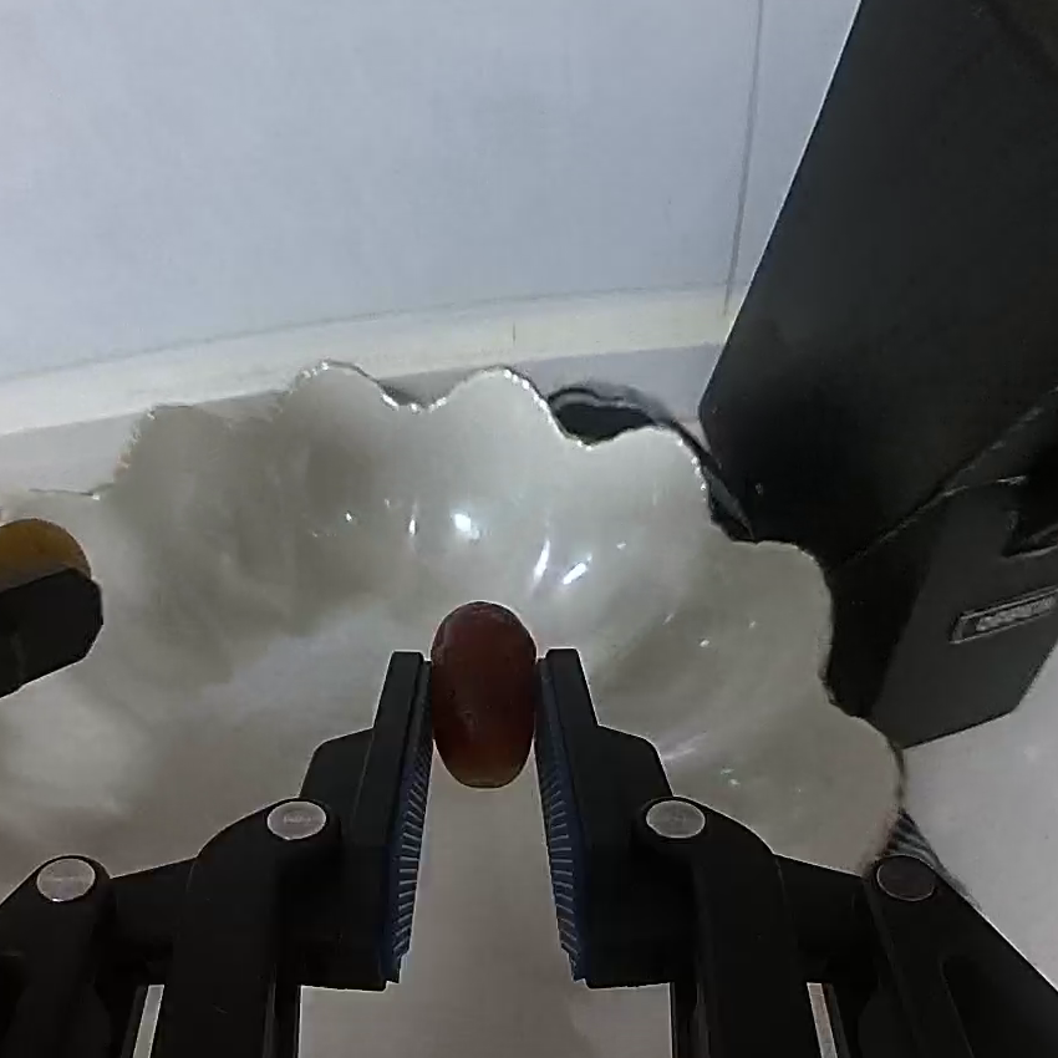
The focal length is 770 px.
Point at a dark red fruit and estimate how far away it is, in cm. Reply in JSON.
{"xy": [482, 710], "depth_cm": 11.8}
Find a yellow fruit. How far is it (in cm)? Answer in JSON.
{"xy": [23, 553], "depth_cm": 12.5}
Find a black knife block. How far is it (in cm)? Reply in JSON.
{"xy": [920, 306], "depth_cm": 15.0}
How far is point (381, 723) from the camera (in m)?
0.100
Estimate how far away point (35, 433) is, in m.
0.306
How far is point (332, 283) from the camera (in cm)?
29.8
